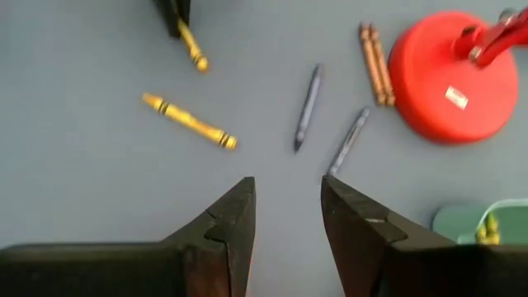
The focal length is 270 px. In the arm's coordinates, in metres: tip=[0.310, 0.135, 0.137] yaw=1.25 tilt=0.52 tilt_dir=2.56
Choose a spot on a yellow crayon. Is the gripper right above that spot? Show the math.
Yellow crayon: pixel (226, 140)
Spot straight below the gripper: (252, 191)
Error right in the image ≈ -0.025 m
Error up in the image ≈ 0.044 m
Image right, in the arm's axes = (cos(yaw), sin(yaw)) = (cos(1.25), sin(1.25)) = (0.315, 0.949)
Image up, in the arm's axes = (-sin(yaw), cos(yaw)) = (-0.949, 0.315)
Move = error right · image right + error up · image up = -0.025 · (0.315, 0.949) + 0.044 · (-0.949, 0.315) = (-0.050, -0.010) m
New position = tip + move = (0.310, 0.135) + (-0.050, -0.010) = (0.260, 0.125) m
Length of the move = √((-0.050)² + (-0.010)²) = 0.051 m
Lined up (within 0.02 m)? 0.051 ≥ 0.02, so no
